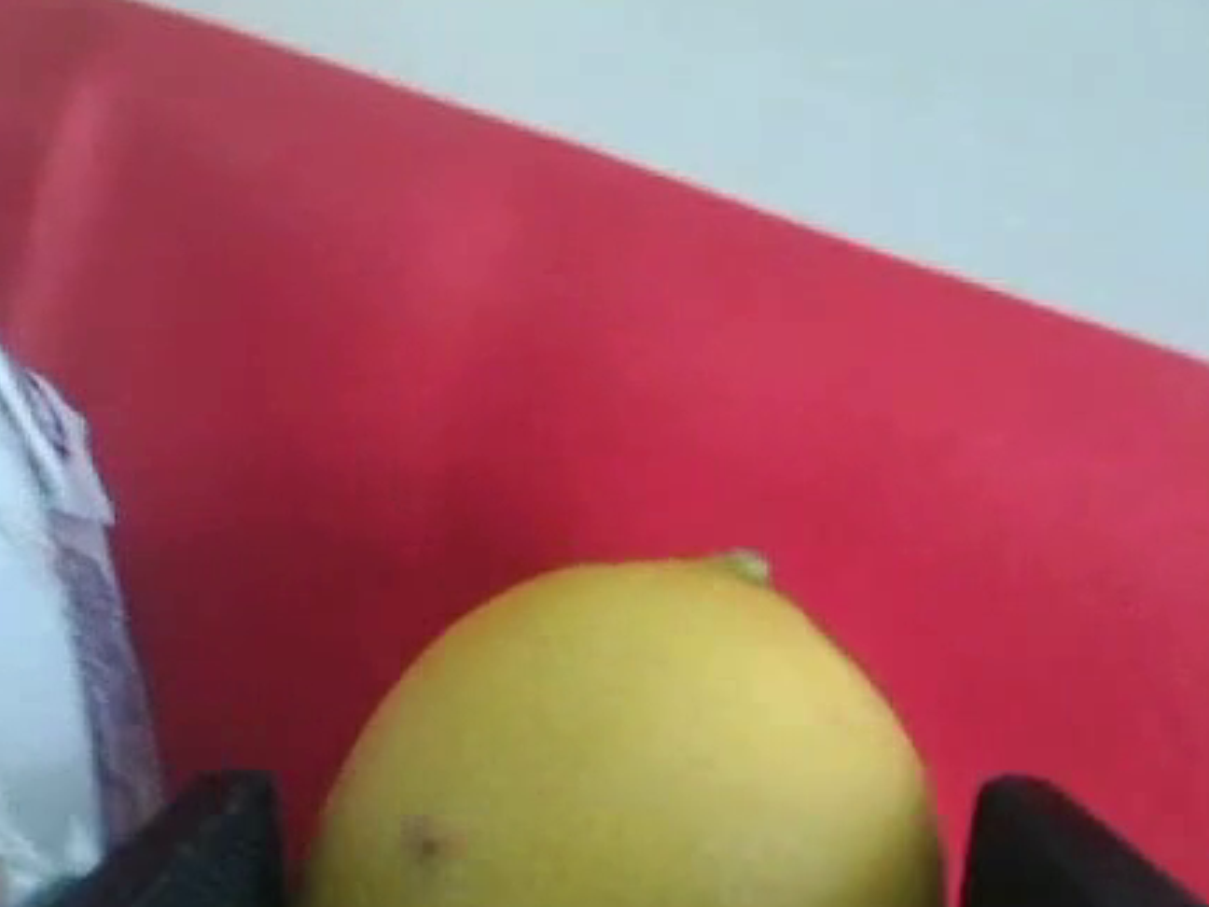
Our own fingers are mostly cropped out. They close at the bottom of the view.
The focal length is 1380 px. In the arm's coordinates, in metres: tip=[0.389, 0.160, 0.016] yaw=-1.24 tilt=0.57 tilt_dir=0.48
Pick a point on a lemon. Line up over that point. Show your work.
Lemon: pixel (611, 886)
Spot straight below the gripper: (637, 876)
Offset right in the picture: about -0.001 m
Offset up in the picture: about 0.001 m
Picture right, in the arm's axes = (cos(yaw), sin(yaw)) = (cos(-1.24), sin(-1.24)) = (0.325, -0.946)
Picture up, in the arm's axes = (-sin(yaw), cos(yaw)) = (0.946, 0.325)
Move = offset right * picture right + offset up * picture up = -0.001 * (0.325, -0.946) + 0.001 * (0.946, 0.325) = (0.001, 0.001) m
Target = tip + move = (0.389, 0.160) + (0.001, 0.001) = (0.390, 0.161) m
Length of the move = sqrt(0.001^2 + 0.001^2) = 0.001 m
Lined up to begin with (within 0.02 m)? 0.001 < 0.02, so yes
